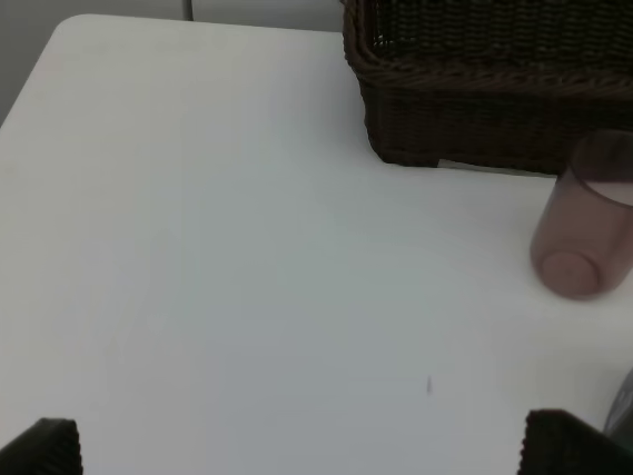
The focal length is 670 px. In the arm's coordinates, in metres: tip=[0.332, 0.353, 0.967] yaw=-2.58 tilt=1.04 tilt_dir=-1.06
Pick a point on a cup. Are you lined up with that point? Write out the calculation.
Cup: pixel (585, 238)
Where the gripper would land if lowered straight down: below the picture
Offset right in the picture ≈ 0.199 m
Offset up in the picture ≈ 0.210 m
Picture right, in the arm's axes = (cos(yaw), sin(yaw)) = (cos(-2.58), sin(-2.58)) = (-0.846, -0.533)
Picture up, in the arm's axes = (-sin(yaw), cos(yaw)) = (0.533, -0.846)
Move = offset right * picture right + offset up * picture up = 0.199 * (-0.846, -0.533) + 0.210 * (0.533, -0.846) = (-0.056, -0.284) m
Goal = tip + move = (0.332, 0.353) + (-0.056, -0.284) = (0.276, 0.069) m
Length of the move = sqrt((-0.056)^2 + (-0.284)^2) = 0.289 m
Lined up (within 0.02 m)? 0.289 >= 0.02, so no
